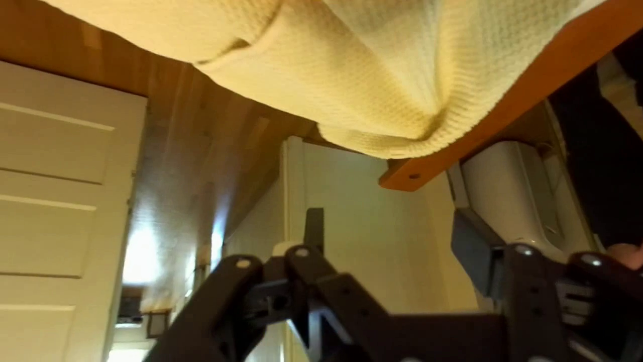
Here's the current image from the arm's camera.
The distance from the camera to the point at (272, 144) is 2.1 m.
